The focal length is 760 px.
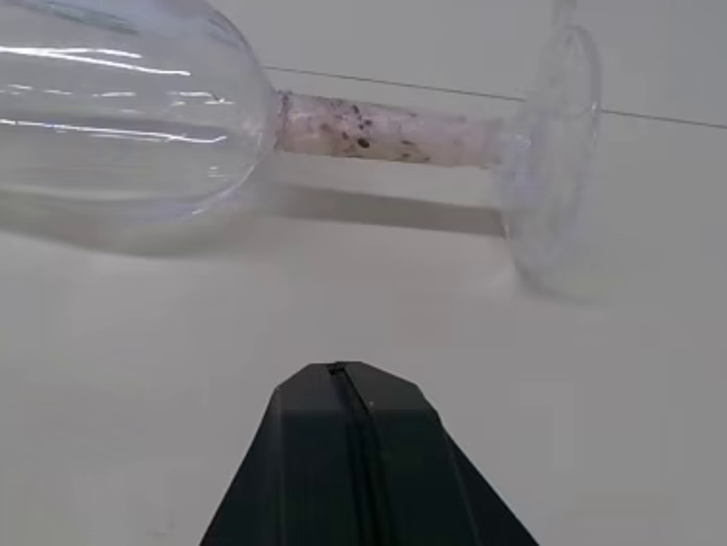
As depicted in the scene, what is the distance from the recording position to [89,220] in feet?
0.711

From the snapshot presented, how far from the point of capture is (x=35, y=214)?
0.707ft

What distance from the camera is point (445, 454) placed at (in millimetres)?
71

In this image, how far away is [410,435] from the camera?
7.2cm

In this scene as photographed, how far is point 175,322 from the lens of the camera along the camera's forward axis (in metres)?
0.194

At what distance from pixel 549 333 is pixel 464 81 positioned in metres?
0.135

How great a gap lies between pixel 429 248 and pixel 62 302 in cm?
10.5

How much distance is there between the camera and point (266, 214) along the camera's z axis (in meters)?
0.229

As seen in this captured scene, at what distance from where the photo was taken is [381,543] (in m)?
0.061

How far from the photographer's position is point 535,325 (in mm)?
211

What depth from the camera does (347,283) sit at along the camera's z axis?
0.697ft

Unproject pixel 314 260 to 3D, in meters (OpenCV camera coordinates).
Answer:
(-0.014, -0.003, 0.217)

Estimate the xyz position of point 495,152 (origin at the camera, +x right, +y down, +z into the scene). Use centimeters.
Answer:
(3.9, -3.6, 24.2)

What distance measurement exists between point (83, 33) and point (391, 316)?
0.115 metres

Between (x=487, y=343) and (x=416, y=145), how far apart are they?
0.064 metres

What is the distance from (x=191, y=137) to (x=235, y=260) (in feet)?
0.123

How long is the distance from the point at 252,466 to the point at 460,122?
179 millimetres

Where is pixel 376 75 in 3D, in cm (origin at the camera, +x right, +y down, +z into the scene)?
(0.4, -7.7, 30.6)
